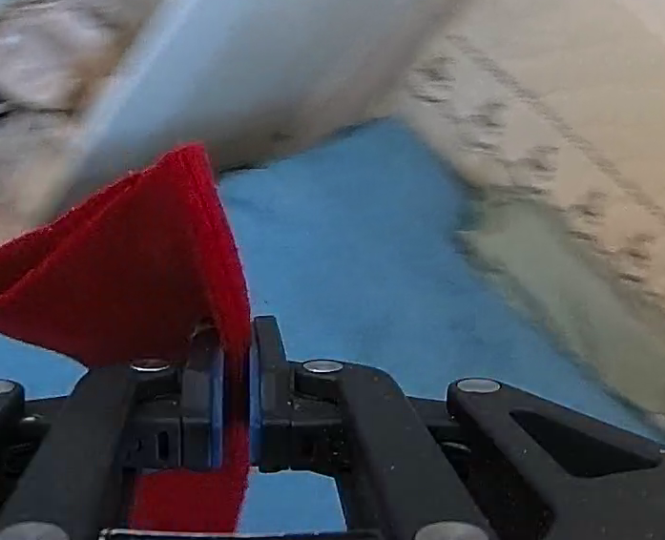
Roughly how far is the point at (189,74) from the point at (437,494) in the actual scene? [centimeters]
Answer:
82.9
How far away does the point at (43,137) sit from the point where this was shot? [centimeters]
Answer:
76.1
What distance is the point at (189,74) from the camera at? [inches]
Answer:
32.9
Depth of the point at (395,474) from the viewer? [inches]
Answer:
3.1
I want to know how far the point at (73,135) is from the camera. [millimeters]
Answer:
752
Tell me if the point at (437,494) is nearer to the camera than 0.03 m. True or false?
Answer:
false
